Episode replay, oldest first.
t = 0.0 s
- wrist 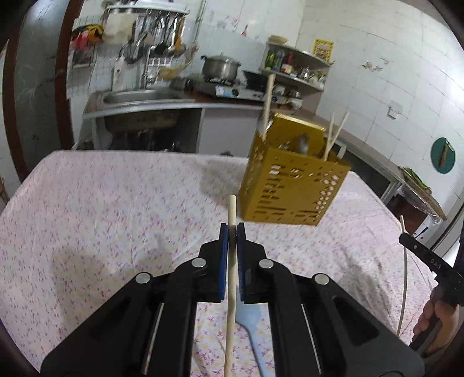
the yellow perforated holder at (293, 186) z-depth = 25.1 centimeters
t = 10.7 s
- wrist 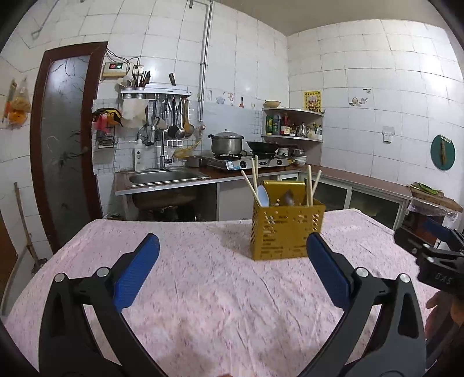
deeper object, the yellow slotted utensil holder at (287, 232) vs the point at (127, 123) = the point at (127, 123)
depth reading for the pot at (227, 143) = 132.5 centimeters
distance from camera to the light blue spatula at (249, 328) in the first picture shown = 14.8 centimeters
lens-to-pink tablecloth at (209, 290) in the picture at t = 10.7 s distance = 27.5 centimeters
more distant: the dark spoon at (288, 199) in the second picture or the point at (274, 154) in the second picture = the point at (274, 154) in the second picture
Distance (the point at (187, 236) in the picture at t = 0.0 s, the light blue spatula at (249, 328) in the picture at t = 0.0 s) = 14.6 centimeters
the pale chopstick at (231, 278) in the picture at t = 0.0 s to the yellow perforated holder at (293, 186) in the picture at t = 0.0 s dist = 17.9 centimeters
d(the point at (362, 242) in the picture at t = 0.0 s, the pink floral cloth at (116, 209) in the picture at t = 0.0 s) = 46.6 centimeters
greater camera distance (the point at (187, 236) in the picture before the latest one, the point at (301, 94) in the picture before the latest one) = the point at (301, 94) in the picture before the latest one
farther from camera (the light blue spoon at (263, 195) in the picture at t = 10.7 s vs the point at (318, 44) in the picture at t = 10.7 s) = the point at (318, 44) in the picture at t = 10.7 s
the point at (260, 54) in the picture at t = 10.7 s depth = 175.3 centimeters
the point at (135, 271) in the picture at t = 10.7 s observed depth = 7.5 centimeters
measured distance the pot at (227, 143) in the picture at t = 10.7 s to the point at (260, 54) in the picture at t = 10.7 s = 141.7 centimeters
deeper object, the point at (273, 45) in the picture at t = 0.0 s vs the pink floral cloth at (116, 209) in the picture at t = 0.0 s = the point at (273, 45) in the picture at t = 0.0 s
